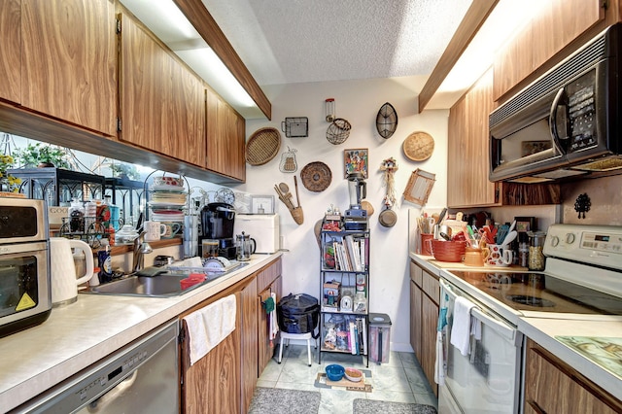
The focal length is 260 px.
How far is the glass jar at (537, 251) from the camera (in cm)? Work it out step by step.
Opposite edges: (537, 231), (536, 271)
Actual span: about 24.2 cm
Apparent span = sqrt((537 - 536)^2 + (271 - 231)^2) = 40 px
Distance = focal length * actual span / apparent span = 260 * 24.2 / 40 = 157.3 cm
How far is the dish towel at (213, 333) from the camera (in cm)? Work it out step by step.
Opposite edges: (234, 294), (190, 365)
Actual span: about 37.8 cm
Apparent span = sqrt((234 - 190)^2 + (365 - 294)^2) = 84 px
Distance = focal length * actual span / apparent span = 260 * 37.8 / 84 = 117.0 cm
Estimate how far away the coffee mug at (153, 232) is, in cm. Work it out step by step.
Opposite edges: (143, 231), (166, 231)
Actual span: about 14.3 cm
Apparent span = 166 - 143 = 23 px
Distance = focal length * actual span / apparent span = 260 * 14.3 / 23 = 161.7 cm
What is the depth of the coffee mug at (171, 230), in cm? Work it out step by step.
Opposite edges: (160, 230), (182, 230)
Actual span: about 16.3 cm
Apparent span = 182 - 160 = 22 px
Distance = focal length * actual span / apparent span = 260 * 16.3 / 22 = 192.6 cm
